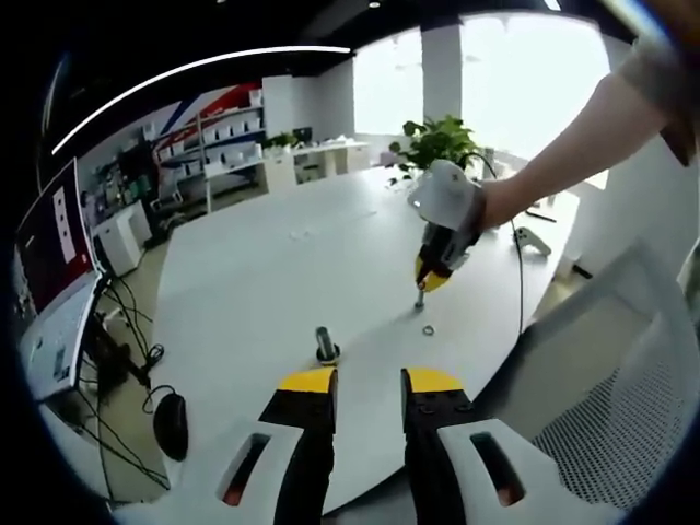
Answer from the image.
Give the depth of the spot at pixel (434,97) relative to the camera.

221.0 cm.

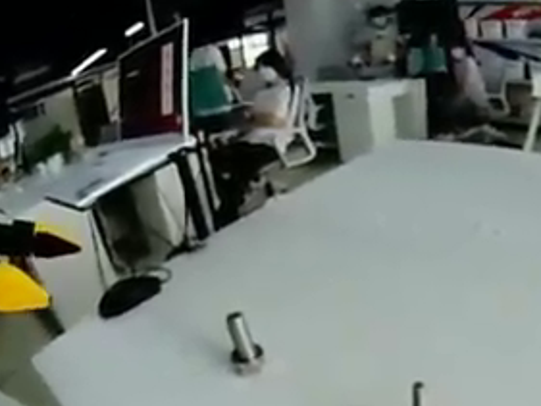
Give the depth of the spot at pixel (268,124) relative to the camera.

307.6 cm.

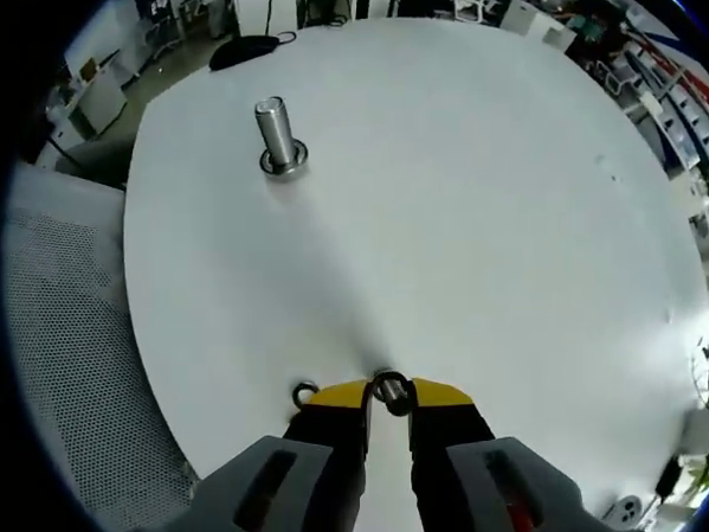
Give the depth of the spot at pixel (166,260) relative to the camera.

16.3 cm.

